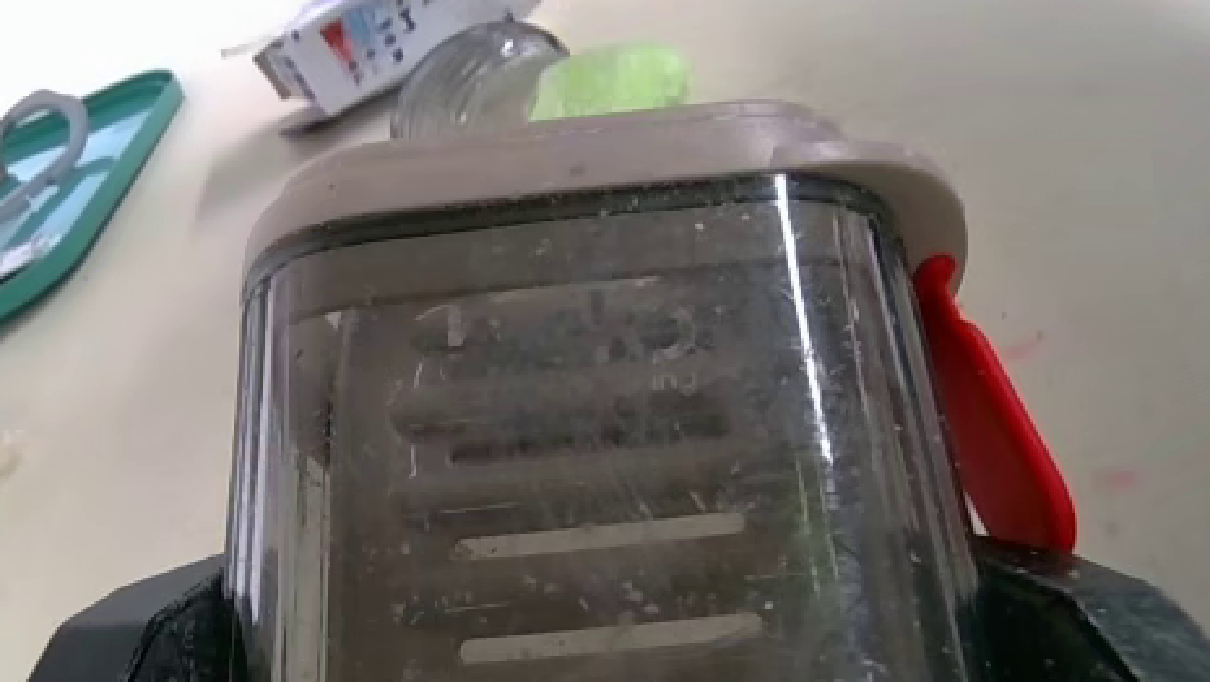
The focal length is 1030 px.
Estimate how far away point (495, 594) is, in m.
0.080
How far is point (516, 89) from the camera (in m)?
0.310
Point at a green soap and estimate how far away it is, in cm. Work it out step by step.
Position in the image: (618, 79)
Edge pixels: (536, 89), (688, 70)
Apparent size = sqrt((688 - 536)^2 + (89 - 70)^2) = 153 px
Physical size ≈ 4.3 cm
Distance = focal length * physical size / apparent size = 1030 * 4.3 / 153 = 28.9 cm
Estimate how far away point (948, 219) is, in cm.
9.9
